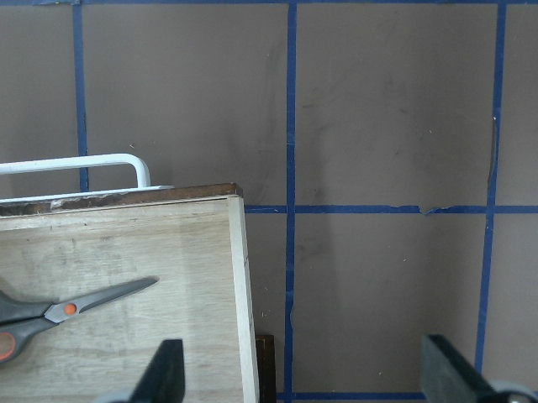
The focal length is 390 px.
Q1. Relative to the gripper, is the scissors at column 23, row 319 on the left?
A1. Yes

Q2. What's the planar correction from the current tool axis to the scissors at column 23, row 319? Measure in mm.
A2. 237 millimeters left and 67 millimeters down

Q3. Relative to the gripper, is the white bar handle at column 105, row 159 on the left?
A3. Yes

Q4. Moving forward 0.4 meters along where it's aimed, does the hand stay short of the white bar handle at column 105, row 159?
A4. No

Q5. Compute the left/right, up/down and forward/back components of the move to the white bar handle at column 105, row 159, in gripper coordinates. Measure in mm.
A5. 149 millimeters left, 76 millimeters up and 166 millimeters forward

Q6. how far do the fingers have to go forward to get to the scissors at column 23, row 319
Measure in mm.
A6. 181 millimeters

